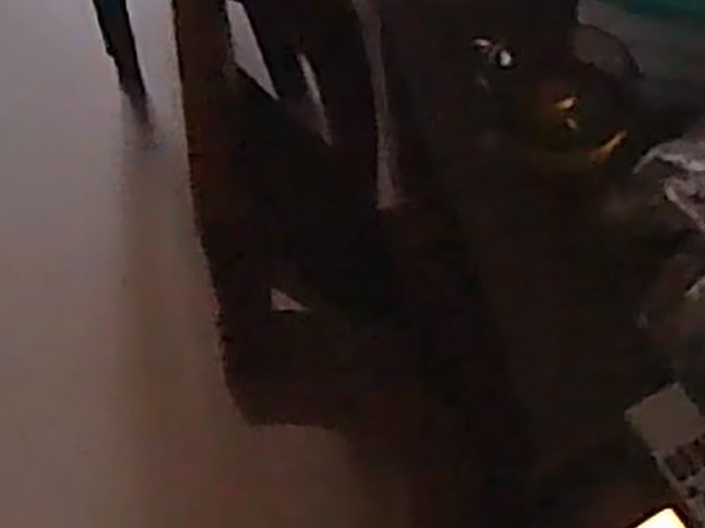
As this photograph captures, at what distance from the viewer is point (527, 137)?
0.813 m

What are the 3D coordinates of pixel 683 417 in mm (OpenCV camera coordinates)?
(207, 97, 668)

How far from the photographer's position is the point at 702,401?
26.81 inches

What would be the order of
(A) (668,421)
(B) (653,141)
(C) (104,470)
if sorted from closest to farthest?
(A) (668,421) → (B) (653,141) → (C) (104,470)

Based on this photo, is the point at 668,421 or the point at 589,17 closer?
the point at 668,421

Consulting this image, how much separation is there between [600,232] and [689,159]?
121 millimetres

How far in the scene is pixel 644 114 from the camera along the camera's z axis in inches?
29.86

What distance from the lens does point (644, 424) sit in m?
0.673

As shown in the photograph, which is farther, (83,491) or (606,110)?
(83,491)

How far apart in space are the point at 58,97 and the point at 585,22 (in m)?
1.875

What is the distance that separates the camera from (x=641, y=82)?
0.764m

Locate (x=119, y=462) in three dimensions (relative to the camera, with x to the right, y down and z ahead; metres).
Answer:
(-0.348, 0.300, 1.722)

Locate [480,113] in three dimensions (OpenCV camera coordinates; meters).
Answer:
(0.099, -0.116, 0.833)

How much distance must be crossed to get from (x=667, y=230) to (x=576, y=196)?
0.074m

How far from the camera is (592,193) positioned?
78.3 centimetres

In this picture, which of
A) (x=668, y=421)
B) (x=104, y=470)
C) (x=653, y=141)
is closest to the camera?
(x=668, y=421)

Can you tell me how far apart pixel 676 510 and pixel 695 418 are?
0.202 ft

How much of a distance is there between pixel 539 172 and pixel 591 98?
67 millimetres

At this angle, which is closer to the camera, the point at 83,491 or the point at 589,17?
the point at 589,17

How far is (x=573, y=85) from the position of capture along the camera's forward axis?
2.631ft

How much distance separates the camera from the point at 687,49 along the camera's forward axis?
75.8 centimetres

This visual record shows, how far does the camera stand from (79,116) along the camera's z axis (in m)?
2.465

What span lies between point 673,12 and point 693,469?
1.094 ft
